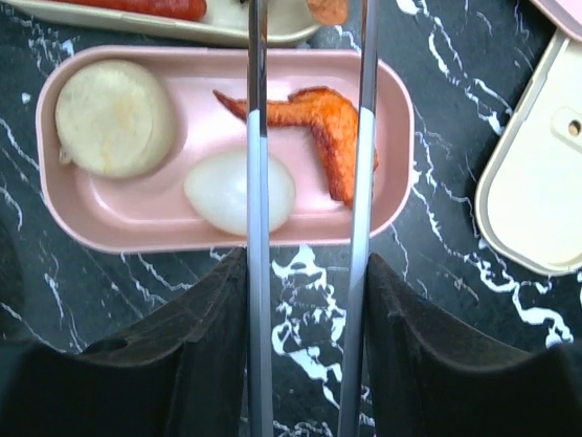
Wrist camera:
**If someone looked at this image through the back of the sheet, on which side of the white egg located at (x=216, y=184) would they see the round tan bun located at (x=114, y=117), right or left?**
right

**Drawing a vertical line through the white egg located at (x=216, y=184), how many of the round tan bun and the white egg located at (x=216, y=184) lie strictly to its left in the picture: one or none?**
one

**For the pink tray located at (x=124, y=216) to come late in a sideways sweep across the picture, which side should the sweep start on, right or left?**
right

